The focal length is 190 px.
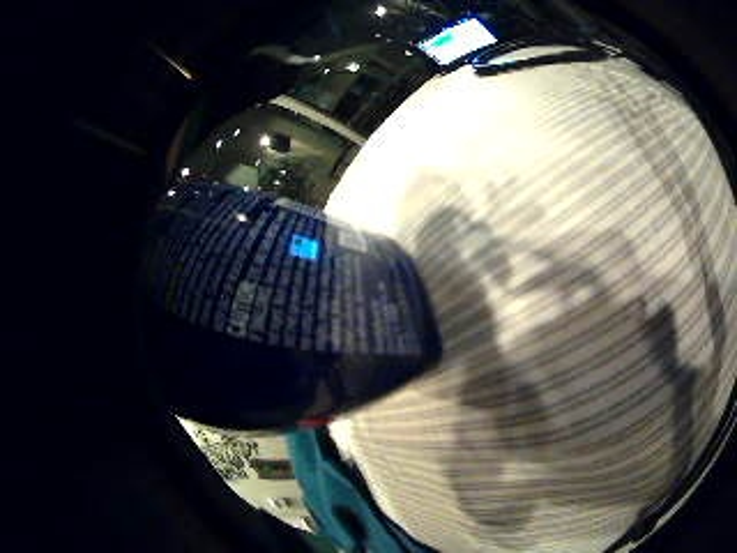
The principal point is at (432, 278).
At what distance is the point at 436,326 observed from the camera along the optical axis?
8.4 centimetres
